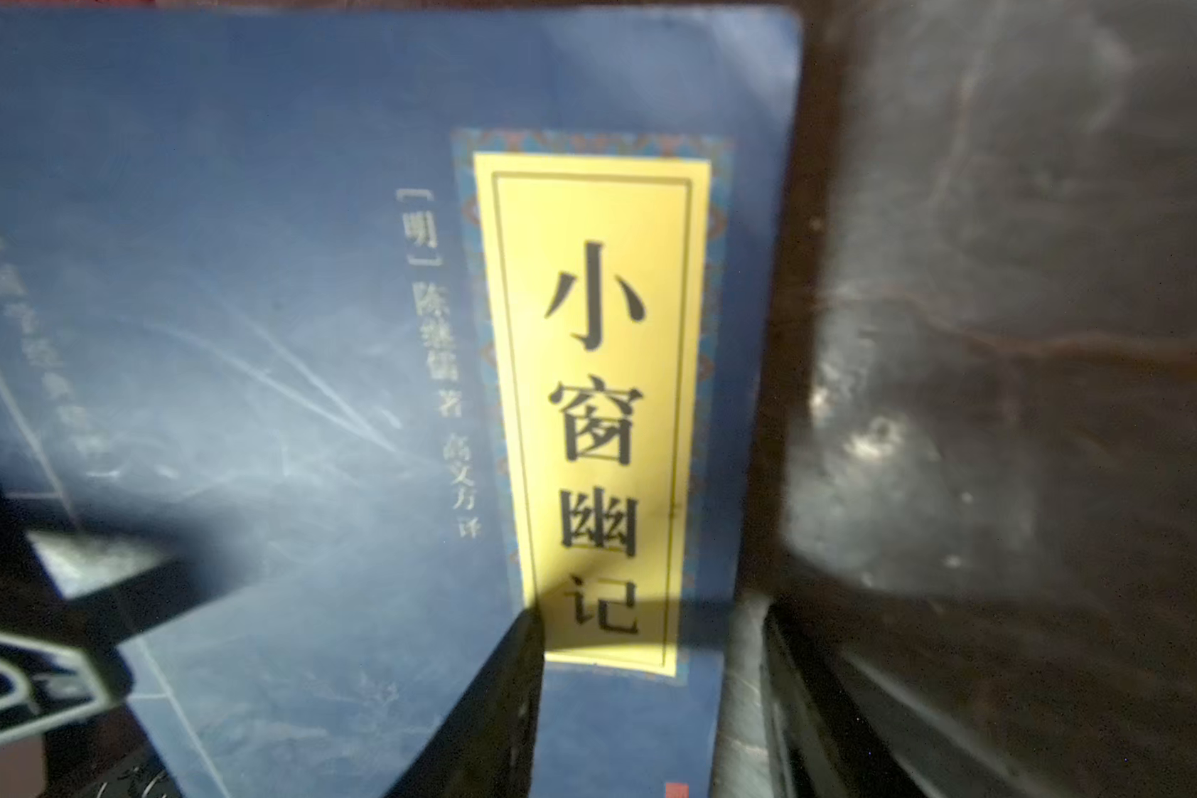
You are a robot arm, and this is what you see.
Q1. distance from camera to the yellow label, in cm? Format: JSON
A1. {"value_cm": 6.4}

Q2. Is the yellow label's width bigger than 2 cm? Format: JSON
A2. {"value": true}

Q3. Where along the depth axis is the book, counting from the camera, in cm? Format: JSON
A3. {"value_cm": 7.1}

